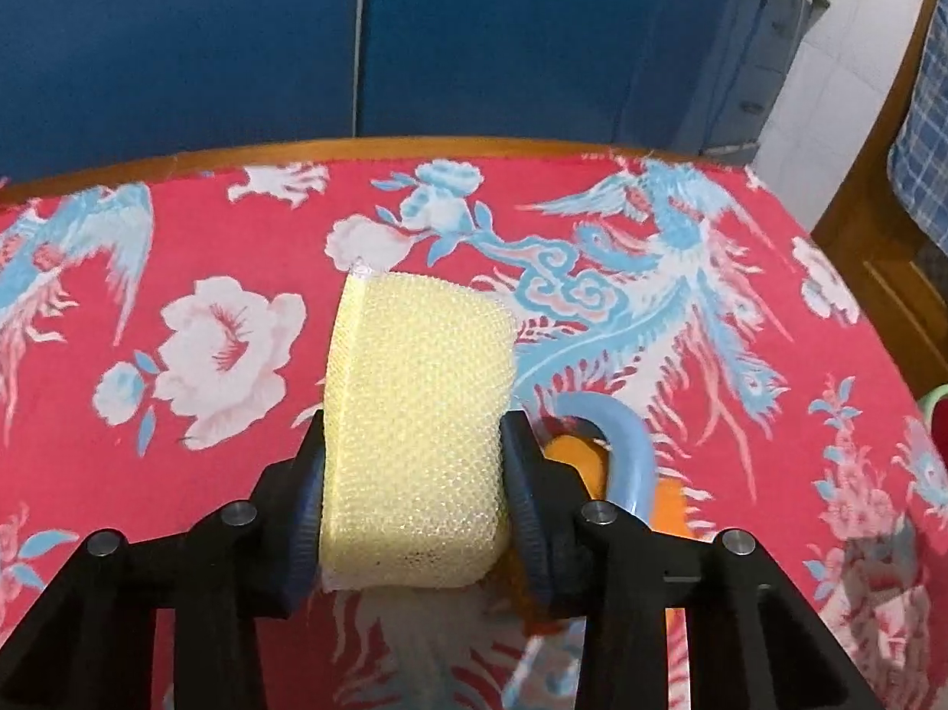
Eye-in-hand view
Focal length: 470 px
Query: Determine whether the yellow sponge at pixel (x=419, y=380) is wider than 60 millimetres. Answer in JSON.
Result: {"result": false}
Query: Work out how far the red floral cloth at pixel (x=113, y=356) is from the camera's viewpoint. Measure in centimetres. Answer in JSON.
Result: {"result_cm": 15.2}
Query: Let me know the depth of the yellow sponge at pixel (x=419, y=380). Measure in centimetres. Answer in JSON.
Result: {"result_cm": 11.6}
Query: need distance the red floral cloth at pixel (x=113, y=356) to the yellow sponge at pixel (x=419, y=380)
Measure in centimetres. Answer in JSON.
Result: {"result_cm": 12.3}
